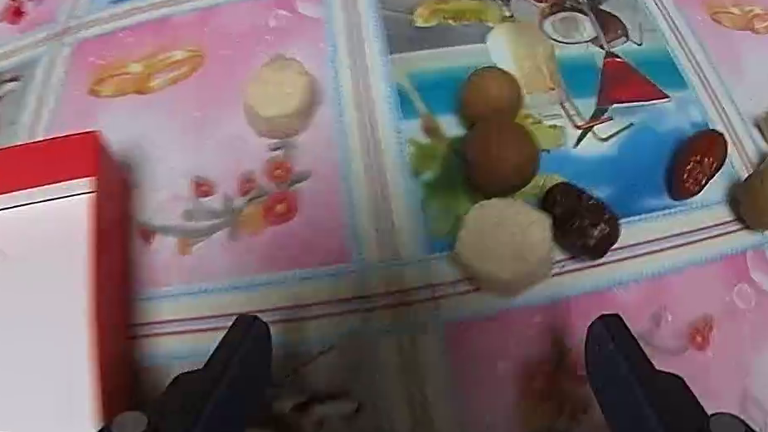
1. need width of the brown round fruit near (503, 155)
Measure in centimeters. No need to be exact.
2
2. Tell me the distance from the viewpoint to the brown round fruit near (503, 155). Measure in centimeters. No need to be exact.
15
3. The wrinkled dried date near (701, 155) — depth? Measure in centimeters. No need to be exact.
16
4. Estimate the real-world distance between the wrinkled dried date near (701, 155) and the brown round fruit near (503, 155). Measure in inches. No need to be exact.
3
